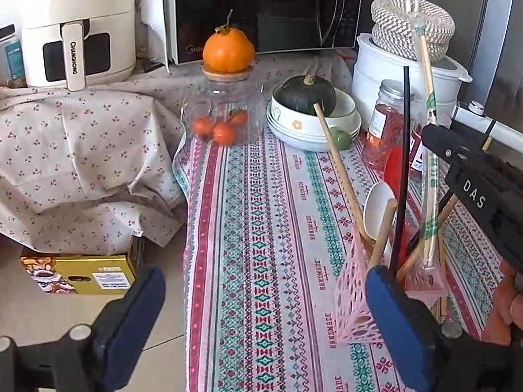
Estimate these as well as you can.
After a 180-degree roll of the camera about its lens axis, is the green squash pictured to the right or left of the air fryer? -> left
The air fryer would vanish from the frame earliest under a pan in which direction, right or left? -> right
